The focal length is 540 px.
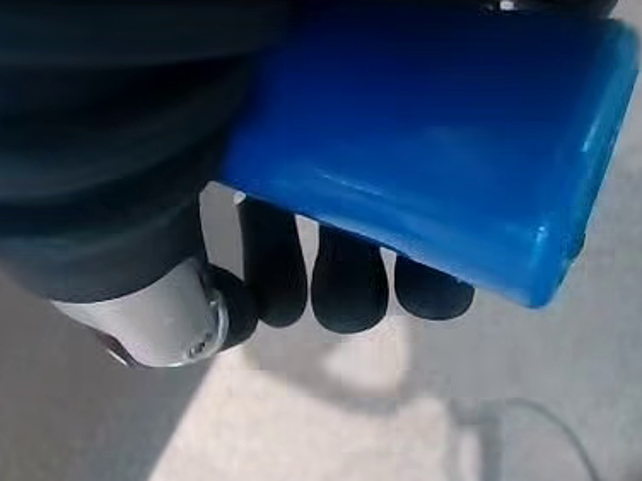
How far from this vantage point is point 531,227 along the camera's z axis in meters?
0.063

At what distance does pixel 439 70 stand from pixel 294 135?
0.071 feet

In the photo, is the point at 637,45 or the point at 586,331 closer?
the point at 637,45

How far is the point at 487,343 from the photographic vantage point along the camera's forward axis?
1.194 ft

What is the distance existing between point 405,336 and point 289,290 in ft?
0.889

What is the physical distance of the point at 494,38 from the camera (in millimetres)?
69

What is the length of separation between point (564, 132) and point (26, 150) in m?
0.058

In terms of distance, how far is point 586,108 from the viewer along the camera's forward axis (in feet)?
0.203

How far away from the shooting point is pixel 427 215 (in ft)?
0.230

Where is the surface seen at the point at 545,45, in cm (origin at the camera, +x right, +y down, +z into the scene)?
(2.8, -2.4, 6.6)

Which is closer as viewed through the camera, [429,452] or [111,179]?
[111,179]

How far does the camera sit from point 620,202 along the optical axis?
0.389 metres

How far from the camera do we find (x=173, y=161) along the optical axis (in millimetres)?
70

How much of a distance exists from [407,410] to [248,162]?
311mm

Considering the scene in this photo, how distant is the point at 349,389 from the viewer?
37.7 cm

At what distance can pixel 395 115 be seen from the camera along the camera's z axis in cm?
7.1

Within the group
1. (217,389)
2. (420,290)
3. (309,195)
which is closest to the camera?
(309,195)

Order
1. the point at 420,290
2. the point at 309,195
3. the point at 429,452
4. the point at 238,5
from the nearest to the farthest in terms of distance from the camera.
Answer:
the point at 238,5 < the point at 309,195 < the point at 420,290 < the point at 429,452

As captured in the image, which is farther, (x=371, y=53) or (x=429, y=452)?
(x=429, y=452)

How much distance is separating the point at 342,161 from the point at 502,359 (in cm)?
32.0

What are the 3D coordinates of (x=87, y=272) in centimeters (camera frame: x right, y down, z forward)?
(-3.2, 0.5, 7.8)

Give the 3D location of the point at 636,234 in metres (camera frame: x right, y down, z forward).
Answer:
(0.228, -0.005, 0.372)
